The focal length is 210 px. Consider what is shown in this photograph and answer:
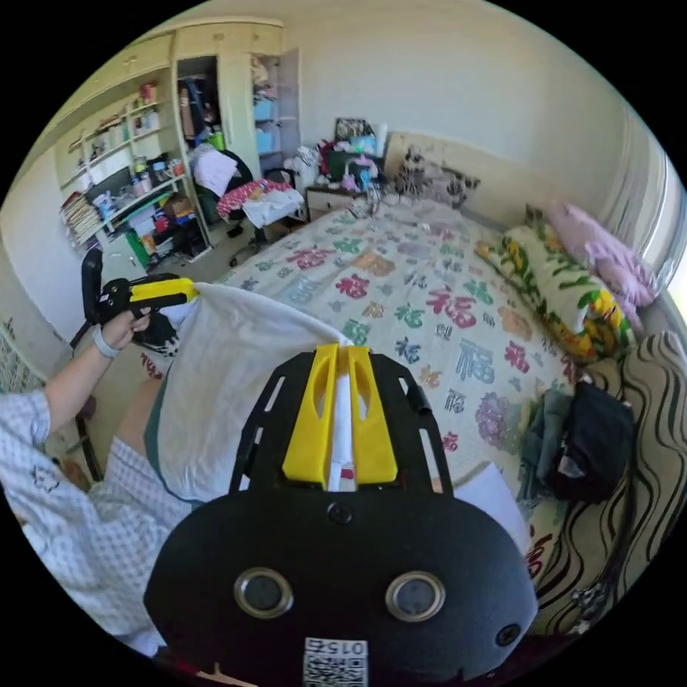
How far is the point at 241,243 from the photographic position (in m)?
2.19

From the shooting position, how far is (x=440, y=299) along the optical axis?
840 mm

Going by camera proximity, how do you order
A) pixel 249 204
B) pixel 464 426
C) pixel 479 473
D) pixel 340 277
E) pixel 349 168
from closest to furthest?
1. pixel 479 473
2. pixel 464 426
3. pixel 340 277
4. pixel 249 204
5. pixel 349 168

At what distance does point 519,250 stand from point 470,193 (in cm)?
84.1

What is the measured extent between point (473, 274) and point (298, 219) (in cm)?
200.6

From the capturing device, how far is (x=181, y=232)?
187.7 centimetres

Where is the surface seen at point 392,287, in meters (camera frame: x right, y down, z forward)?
(0.211, -0.245, 0.880)

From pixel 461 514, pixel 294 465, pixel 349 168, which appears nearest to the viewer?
pixel 461 514

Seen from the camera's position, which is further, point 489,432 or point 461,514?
point 489,432

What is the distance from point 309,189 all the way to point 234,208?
91.2cm

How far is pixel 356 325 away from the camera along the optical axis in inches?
29.22

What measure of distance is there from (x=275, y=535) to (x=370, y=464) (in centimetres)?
3.6

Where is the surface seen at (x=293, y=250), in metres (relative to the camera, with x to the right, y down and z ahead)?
(-0.280, -0.516, 1.089)

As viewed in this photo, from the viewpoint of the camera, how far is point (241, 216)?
4.482 ft

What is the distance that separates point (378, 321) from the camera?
0.76m

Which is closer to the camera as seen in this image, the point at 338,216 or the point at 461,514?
the point at 461,514

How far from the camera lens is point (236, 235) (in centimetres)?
237.4

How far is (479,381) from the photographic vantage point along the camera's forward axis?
0.61 m

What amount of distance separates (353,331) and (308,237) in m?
0.80

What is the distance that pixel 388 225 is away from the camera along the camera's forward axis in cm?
131.1

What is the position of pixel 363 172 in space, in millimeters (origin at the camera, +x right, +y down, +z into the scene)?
(180, -1592, 1593)

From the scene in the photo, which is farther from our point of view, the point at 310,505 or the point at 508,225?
the point at 508,225

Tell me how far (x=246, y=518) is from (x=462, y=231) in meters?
1.84
